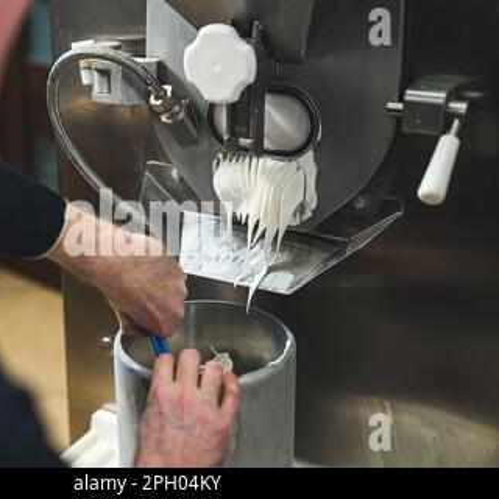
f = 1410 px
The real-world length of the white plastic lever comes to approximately 0.09 meters.
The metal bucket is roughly 0.19 meters across.
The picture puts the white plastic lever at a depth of 1.44 meters.
